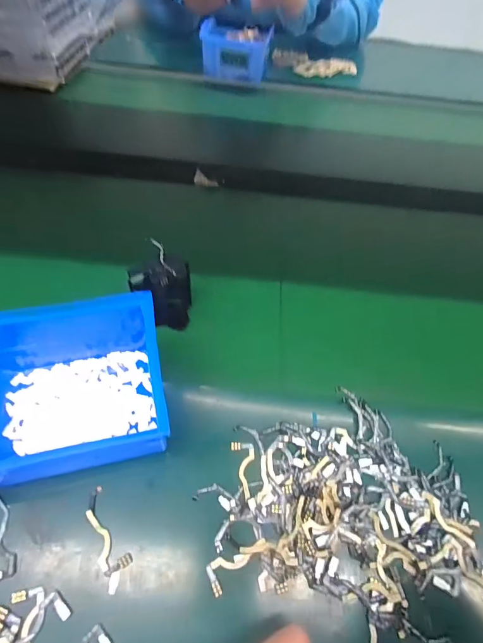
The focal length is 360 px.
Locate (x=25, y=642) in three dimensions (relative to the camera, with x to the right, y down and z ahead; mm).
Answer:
(-126, 187, 208)

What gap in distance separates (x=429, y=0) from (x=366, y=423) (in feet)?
8.104

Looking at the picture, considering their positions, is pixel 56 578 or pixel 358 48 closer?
pixel 56 578

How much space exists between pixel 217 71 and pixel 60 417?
2.176 feet

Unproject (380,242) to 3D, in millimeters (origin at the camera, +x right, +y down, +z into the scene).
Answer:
(204, -115, 524)

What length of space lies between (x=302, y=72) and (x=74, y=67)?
42.7 centimetres

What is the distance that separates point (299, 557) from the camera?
0.777ft

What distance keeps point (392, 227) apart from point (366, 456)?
35.9 centimetres

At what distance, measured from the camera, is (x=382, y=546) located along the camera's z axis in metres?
0.245

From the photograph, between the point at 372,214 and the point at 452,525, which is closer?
the point at 452,525

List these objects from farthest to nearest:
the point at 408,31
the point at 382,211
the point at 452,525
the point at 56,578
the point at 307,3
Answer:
the point at 408,31, the point at 307,3, the point at 382,211, the point at 452,525, the point at 56,578

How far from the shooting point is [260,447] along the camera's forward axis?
0.274 meters

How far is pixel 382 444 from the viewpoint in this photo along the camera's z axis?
0.929 feet

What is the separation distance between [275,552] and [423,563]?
100 mm

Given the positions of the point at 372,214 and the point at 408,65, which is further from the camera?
the point at 408,65

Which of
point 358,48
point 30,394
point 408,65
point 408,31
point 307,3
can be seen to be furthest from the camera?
point 408,31

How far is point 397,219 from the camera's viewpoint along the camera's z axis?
0.510m

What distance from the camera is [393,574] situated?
23.7 centimetres

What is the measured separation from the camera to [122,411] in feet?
0.915

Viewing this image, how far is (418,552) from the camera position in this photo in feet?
0.791

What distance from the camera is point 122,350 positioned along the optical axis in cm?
30.6

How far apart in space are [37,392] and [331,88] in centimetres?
74.7

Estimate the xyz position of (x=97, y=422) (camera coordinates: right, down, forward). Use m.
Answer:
(-0.111, 0.078, 0.275)
